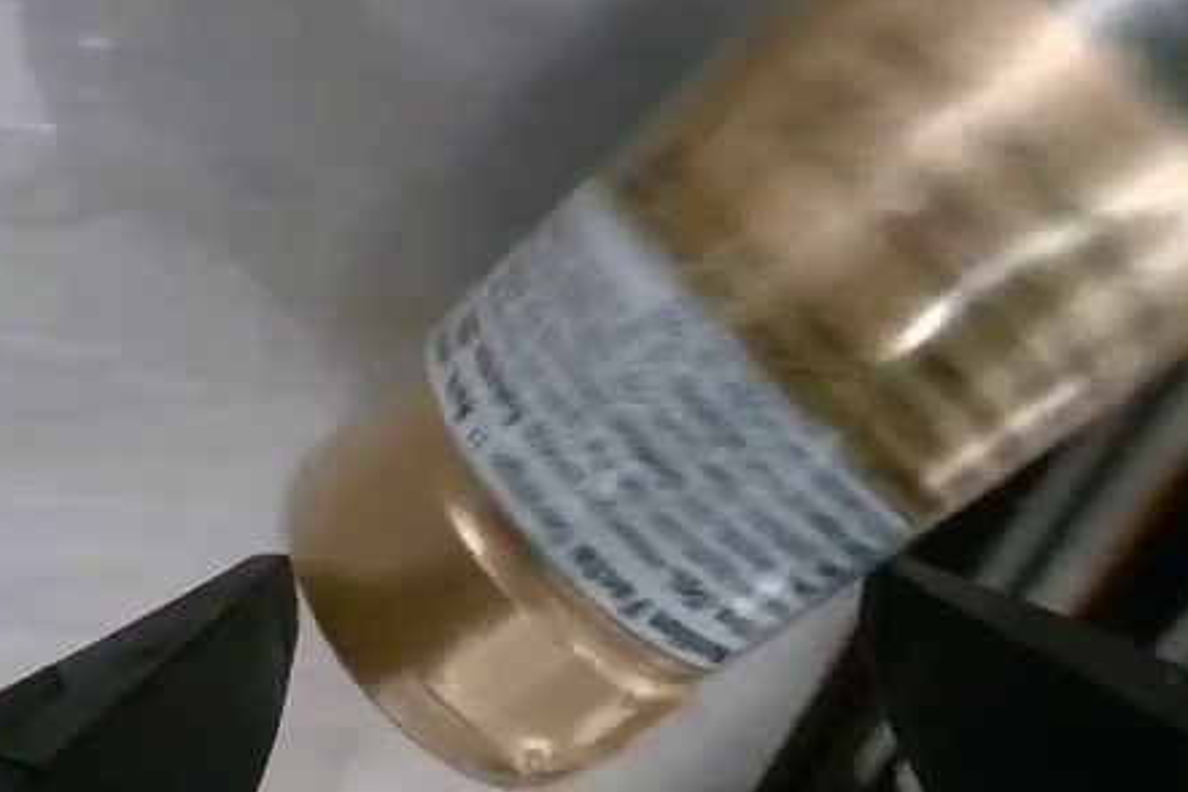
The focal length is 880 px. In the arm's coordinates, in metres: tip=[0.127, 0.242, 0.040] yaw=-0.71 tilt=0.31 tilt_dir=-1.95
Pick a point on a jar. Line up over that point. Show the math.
Jar: at (761, 381)
Spot straight below the gripper: (586, 590)
Error right in the picture ≈ 0.013 m
Error up in the picture ≈ 0.036 m
Picture right, in the arm's axes = (cos(yaw), sin(yaw)) = (cos(-0.71), sin(-0.71)) = (0.758, -0.652)
Picture up, in the arm's axes = (-sin(yaw), cos(yaw)) = (0.652, 0.758)
Move = error right * picture right + error up * picture up = 0.013 * (0.758, -0.652) + 0.036 * (0.652, 0.758) = (0.033, 0.019) m
Goal = tip + move = (0.127, 0.242) + (0.033, 0.019) = (0.160, 0.261) m
Length of the move = sqrt(0.033^2 + 0.019^2) = 0.038 m
Lined up before the move (within 0.02 m)? 0.038 >= 0.02, so no
